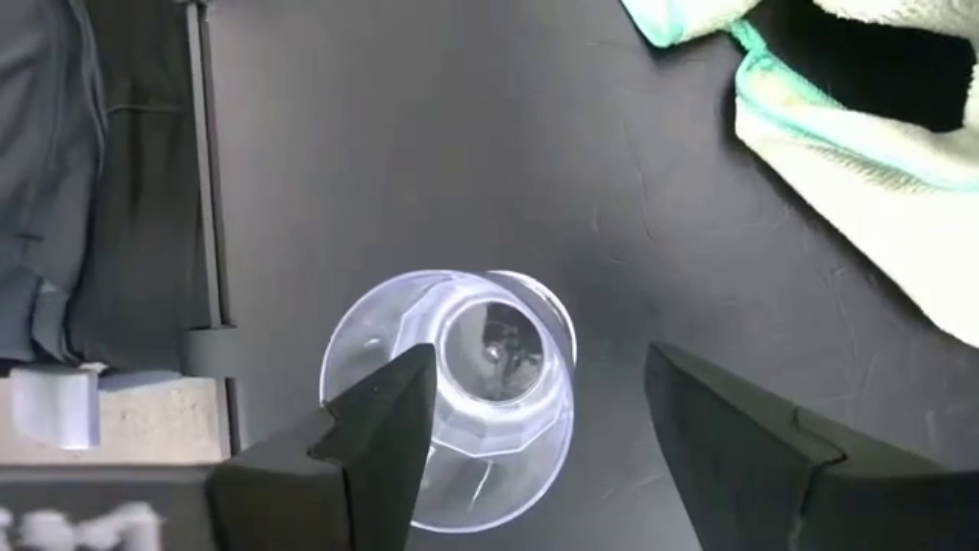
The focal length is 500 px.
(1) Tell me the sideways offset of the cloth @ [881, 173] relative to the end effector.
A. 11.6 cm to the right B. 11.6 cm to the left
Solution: A. 11.6 cm to the right
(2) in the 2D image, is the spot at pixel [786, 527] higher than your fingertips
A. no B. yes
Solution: A. no
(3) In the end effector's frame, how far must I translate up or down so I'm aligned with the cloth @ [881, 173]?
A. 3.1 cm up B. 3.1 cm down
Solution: A. 3.1 cm up
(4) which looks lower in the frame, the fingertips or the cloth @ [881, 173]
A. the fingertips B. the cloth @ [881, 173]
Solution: A. the fingertips
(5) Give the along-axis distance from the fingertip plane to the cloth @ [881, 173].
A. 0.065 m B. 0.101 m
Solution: A. 0.065 m
